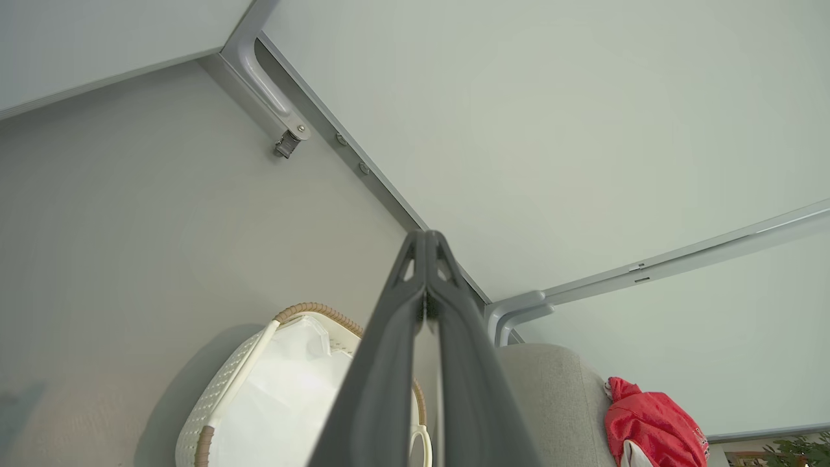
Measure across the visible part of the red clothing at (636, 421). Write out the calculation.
Physical size: about 16.6 cm
Edges: (604, 421), (695, 421)
Size in the image = 695 - 604 = 91 px
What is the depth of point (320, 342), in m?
0.485
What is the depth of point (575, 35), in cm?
56.4
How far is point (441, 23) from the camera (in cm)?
60.2
